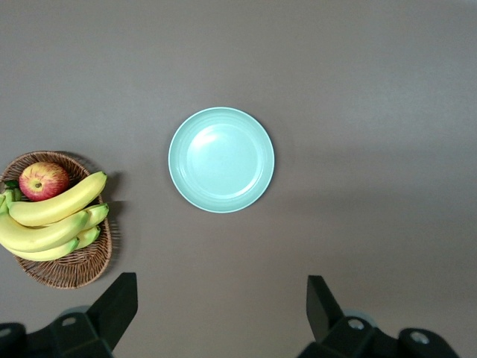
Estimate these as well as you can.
Projected onto the approach axis, the distance from the fingertips to the plate located at <220, 149> comes to 404 mm.
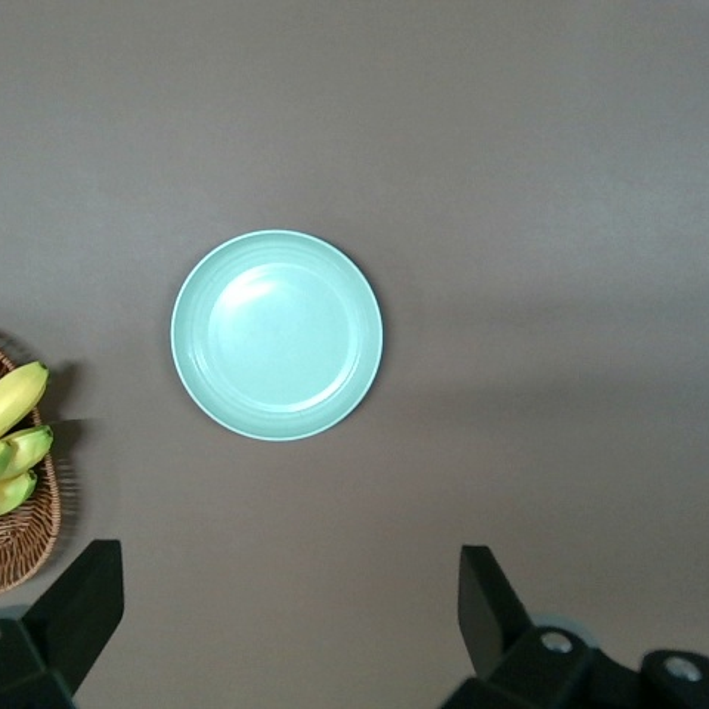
Projected onto the approach axis, the distance from the fingertips to the pale mint-green plate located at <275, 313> comes to 398 mm.
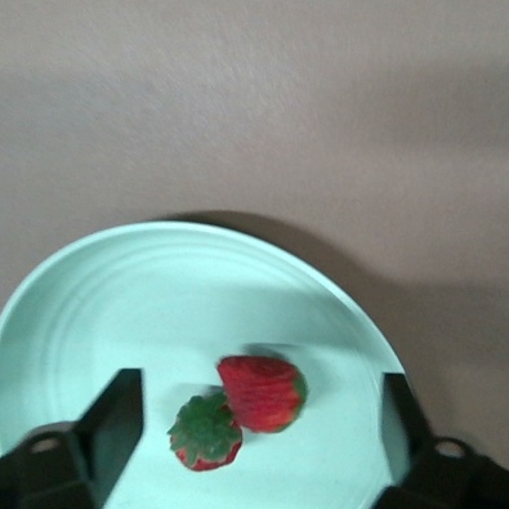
Projected onto the approach axis, the distance from the fingertips to the pale mint-green plate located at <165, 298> comes to 63 mm.
